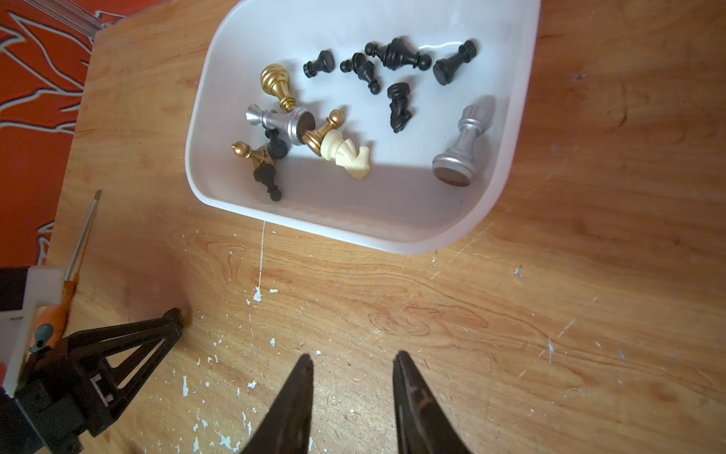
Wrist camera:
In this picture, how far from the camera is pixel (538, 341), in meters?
around 0.159 meters
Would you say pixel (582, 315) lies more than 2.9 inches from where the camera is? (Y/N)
Y
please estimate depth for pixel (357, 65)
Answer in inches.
around 8.5 inches
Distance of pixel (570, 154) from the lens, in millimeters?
around 161 millimeters
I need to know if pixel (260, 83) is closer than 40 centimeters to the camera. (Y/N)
Y
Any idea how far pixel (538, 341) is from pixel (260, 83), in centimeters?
around 30.6 centimeters
